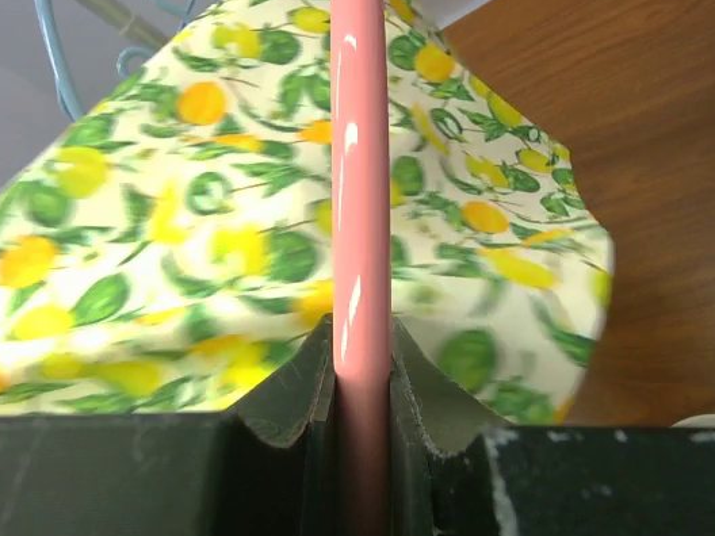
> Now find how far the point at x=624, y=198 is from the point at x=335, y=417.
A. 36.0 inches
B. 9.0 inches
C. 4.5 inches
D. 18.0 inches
D
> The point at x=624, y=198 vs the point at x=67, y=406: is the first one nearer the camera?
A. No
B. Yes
A
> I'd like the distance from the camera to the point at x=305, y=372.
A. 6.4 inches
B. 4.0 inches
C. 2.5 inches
B
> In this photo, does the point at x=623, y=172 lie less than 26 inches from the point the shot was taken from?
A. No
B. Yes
B
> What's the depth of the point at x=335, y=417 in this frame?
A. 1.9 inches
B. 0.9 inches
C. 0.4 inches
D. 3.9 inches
D
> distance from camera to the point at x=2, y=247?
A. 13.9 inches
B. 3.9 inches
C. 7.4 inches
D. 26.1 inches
C
